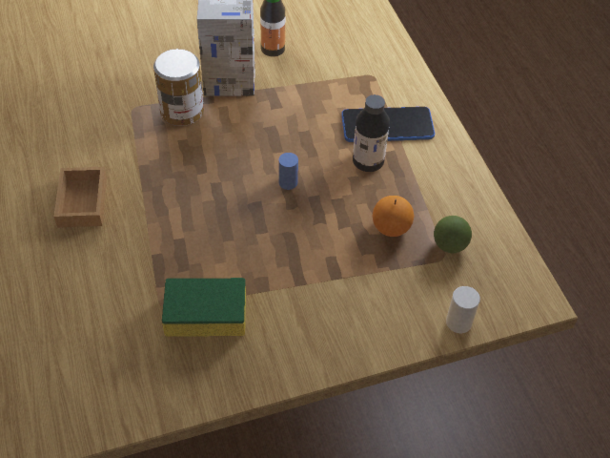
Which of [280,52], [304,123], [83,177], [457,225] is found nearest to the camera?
[457,225]

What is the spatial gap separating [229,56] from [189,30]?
0.214 metres

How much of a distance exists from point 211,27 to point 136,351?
1.756 feet

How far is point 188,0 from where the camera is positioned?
170.7 centimetres

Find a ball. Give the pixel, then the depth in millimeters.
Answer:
[452, 234], 1310 millimeters

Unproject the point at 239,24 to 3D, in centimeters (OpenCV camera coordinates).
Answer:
(-10.4, -32.7, 142.5)

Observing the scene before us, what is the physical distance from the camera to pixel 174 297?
1244mm

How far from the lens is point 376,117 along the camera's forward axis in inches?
53.78

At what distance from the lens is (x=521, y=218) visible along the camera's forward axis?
217.5 centimetres

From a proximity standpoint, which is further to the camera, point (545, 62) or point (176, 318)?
point (545, 62)

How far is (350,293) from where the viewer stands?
1303 mm

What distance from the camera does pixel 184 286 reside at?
1255 millimetres

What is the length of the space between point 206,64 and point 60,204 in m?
0.340

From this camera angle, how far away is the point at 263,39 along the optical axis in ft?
5.222

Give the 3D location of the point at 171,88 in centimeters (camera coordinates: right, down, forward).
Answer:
(-21.5, -22.5, 143.0)

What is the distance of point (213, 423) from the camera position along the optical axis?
1.178 m

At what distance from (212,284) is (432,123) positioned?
498 millimetres

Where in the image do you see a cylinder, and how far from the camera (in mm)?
[288,171], 1386 mm
